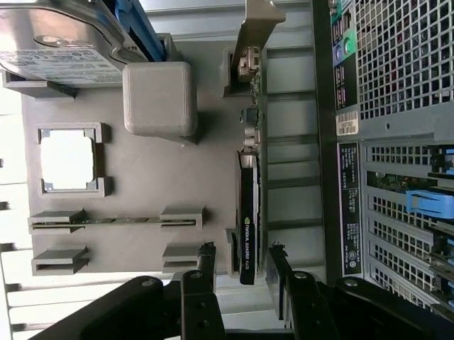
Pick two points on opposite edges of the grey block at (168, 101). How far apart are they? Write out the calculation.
Physical span ~ 2.9 cm
Edge pixels: (123, 103), (196, 100)
Apparent span = sqrt((196 - 123)**2 + (103 - 100)**2) = 73 px
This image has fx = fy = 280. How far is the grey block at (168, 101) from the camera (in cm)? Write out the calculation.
Depth = focal length * physical span / apparent span = 280 * 2.9 / 73 = 11.1 cm
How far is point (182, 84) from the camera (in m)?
0.111
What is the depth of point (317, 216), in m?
0.264
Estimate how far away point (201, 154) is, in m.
0.252
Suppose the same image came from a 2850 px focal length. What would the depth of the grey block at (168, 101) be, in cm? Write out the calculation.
Depth = focal length * physical span / apparent span = 2850 * 2.9 / 73 = 113.2 cm
